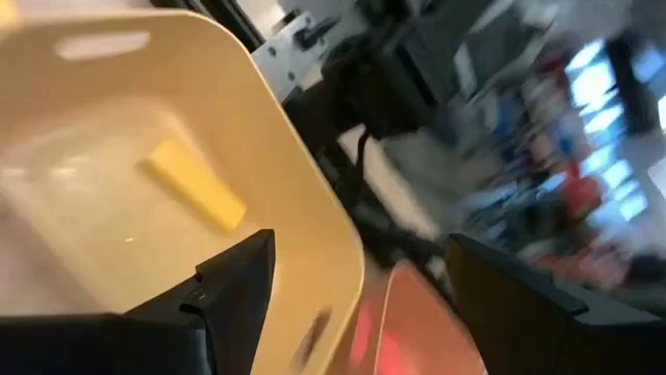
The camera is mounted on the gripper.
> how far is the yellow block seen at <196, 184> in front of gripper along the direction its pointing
12.4 centimeters
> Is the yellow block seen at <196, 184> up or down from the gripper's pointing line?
down
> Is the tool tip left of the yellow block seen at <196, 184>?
no
